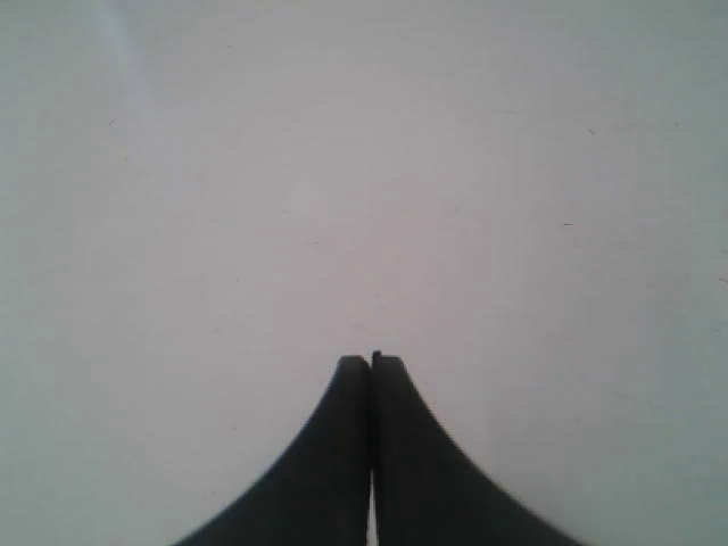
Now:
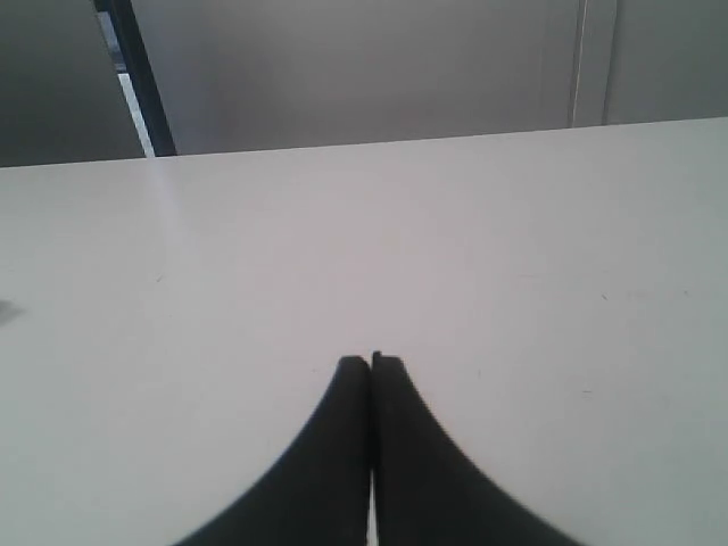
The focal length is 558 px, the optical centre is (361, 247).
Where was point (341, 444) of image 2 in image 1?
on the gripper
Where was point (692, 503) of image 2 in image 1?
[668, 326]
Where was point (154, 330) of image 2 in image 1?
[109, 173]
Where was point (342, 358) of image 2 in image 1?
on the gripper
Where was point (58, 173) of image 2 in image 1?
out of view
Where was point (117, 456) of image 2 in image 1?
[77, 296]
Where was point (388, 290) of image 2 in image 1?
[362, 130]
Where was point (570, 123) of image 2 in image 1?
out of view
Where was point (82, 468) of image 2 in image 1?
[40, 308]
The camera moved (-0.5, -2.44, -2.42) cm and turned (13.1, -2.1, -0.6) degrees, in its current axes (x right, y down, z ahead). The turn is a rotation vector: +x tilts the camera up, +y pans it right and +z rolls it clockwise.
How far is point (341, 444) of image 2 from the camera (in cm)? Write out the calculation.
In image 1: it moves with the camera, so can't triangulate
Estimated depth ≈ 8.2 cm
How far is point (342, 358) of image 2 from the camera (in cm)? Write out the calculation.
In image 1: it moves with the camera, so can't triangulate
Estimated depth ≈ 36.8 cm
